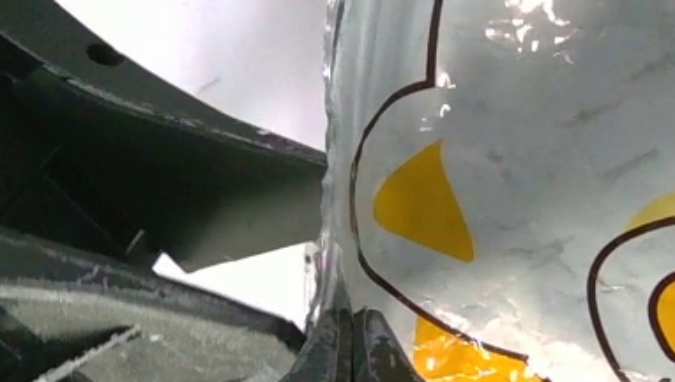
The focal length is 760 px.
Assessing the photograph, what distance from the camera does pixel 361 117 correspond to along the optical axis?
0.135 meters

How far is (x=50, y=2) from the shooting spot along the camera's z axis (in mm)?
199

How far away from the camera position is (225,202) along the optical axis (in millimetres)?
196

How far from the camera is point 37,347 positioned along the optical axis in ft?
0.541

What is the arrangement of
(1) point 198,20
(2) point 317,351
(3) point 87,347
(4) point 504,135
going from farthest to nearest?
(1) point 198,20 → (3) point 87,347 → (4) point 504,135 → (2) point 317,351

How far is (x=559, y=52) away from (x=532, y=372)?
0.206ft

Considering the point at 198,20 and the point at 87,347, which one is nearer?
the point at 87,347

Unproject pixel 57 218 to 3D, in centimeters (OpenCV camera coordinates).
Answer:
(-7.4, 0.7, 20.4)

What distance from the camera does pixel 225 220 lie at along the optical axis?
0.200 m

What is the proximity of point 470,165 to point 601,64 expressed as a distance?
0.094 ft

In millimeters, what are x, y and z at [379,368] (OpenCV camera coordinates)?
(6, 25, 107)

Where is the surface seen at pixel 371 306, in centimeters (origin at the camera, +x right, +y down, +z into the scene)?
(0.7, 2.3, 15.0)

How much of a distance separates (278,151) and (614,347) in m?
0.085

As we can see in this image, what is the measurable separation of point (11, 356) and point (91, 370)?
0.80 inches

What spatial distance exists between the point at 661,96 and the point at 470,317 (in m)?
0.055

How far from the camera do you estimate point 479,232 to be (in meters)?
0.145

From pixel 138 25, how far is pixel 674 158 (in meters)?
0.646

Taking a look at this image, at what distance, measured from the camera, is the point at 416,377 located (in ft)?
0.338

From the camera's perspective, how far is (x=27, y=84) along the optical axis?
19.2 centimetres

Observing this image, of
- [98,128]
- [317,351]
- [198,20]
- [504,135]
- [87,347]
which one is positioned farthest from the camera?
[198,20]

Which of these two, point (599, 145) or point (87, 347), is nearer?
point (599, 145)

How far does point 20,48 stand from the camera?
0.187 meters

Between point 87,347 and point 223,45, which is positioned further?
point 223,45
